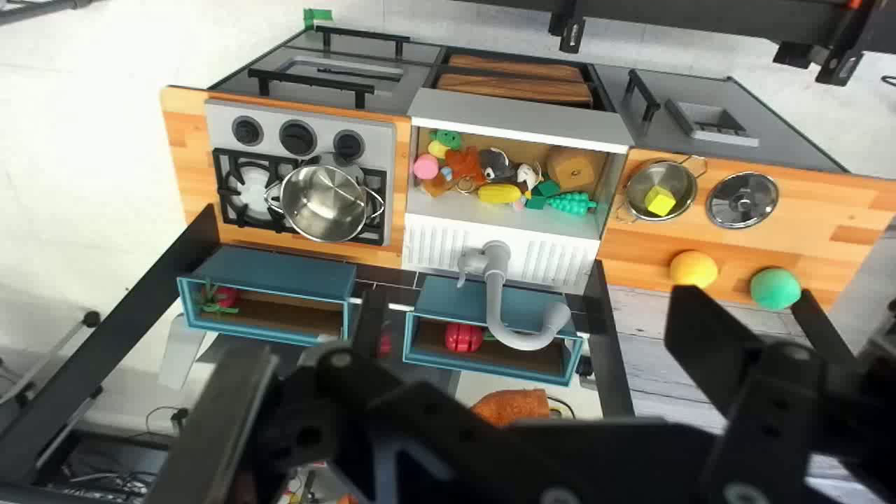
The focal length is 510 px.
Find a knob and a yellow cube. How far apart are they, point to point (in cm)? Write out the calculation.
Knob: at (297, 135), depth ≈ 80.8 cm
Yellow cube: at (658, 200), depth ≈ 77.8 cm
Difference across the image ≈ 56.6 cm
Depth difference = 80.8 - 77.8 = 3.0 cm
Straight-line distance = √(difference across the image² + depth difference²) = √(56.6² + 3.0²) = 56.7 cm
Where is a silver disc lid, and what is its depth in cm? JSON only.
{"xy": [742, 200], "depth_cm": 77.5}
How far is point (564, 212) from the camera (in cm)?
91.0
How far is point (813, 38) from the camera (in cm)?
59.3
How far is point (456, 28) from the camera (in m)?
1.20
